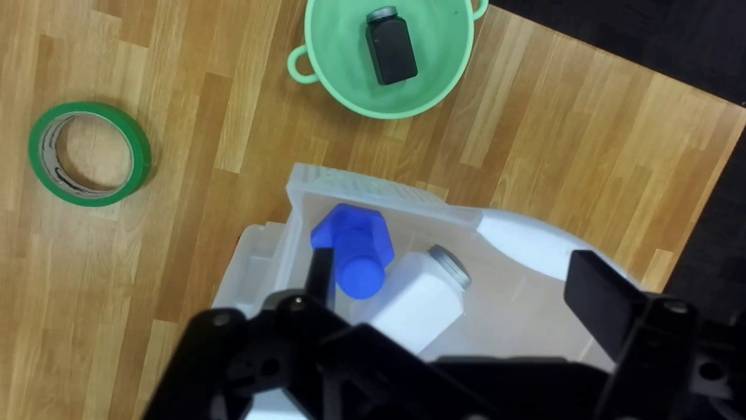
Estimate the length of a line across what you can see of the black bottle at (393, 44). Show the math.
Real span ≈ 4.0 cm
Edge pixels: (369, 50), (410, 40)
Span in the image = √((410 − 369)² + (50 − 40)²) = 42 px
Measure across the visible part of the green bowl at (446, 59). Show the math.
Real span ≈ 17.1 cm
Edge pixels: (287, 60), (469, 60)
Span in the image = 469 − 287 = 182 px
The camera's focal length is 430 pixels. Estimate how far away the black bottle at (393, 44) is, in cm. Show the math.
Depth = focal length × real span ÷ span in the image = 430 × 4.0 ÷ 42 = 41.0 cm
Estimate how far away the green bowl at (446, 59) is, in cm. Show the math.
Depth = focal length × real span ÷ span in the image = 430 × 17.1 ÷ 182 = 40.4 cm
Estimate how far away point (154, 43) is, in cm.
41.4
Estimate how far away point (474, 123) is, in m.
0.484
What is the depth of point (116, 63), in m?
0.414
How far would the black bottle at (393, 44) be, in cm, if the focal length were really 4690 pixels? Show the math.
Depth = focal length × real span ÷ span in the image = 4690 × 4.0 ÷ 42 = 446.7 cm
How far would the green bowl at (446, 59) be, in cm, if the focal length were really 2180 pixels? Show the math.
Depth = focal length × real span ÷ span in the image = 2180 × 17.1 ÷ 182 = 204.8 cm
